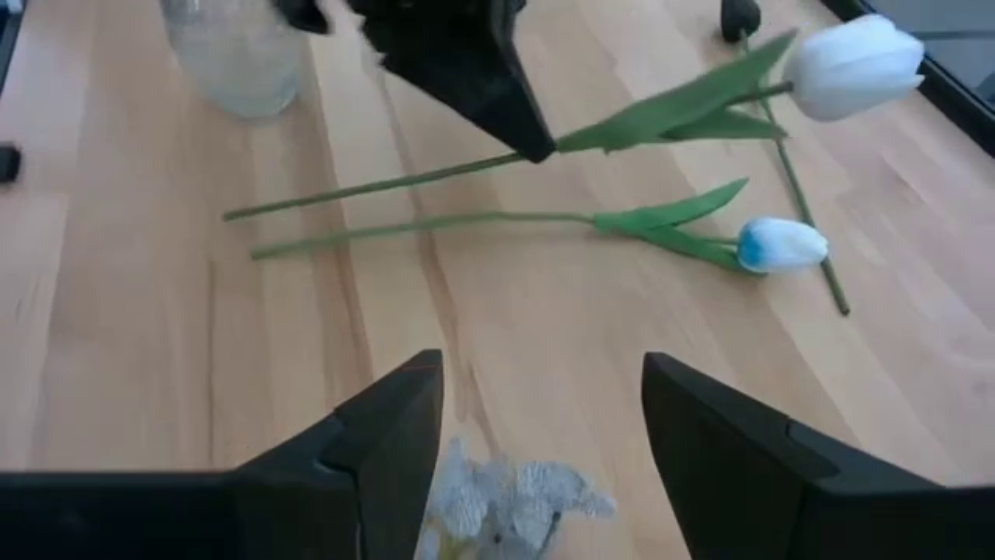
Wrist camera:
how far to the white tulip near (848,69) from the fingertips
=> About 22.2 cm
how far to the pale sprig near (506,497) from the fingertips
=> About 9.6 cm
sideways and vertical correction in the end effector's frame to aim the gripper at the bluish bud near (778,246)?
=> Right by 14.9 cm, down by 2.6 cm
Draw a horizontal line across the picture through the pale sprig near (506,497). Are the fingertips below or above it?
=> Above
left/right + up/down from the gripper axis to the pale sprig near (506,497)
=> Left by 0.8 cm, down by 8.2 cm
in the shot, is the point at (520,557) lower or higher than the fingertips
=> Lower
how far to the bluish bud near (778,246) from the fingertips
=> About 23.6 cm
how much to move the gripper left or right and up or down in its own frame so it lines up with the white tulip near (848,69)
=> Right by 14.8 cm, up by 6.7 cm
